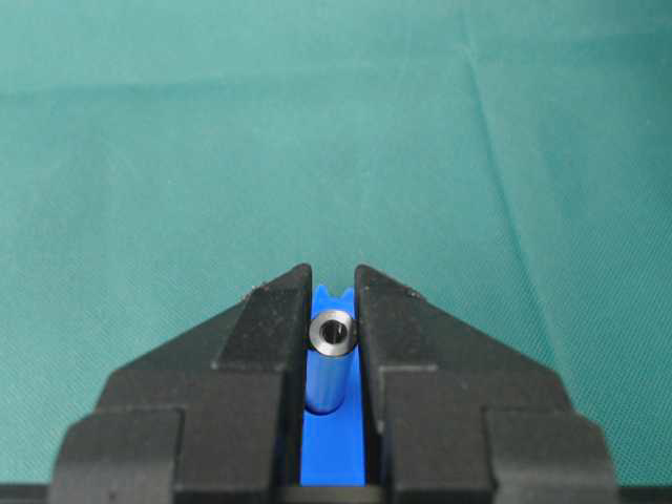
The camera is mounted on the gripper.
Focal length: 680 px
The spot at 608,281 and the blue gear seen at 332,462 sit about 13.7 centimeters from each other.
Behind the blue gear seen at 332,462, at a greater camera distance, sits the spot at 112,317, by 6.6 centimeters.
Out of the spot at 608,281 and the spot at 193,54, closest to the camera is the spot at 608,281.
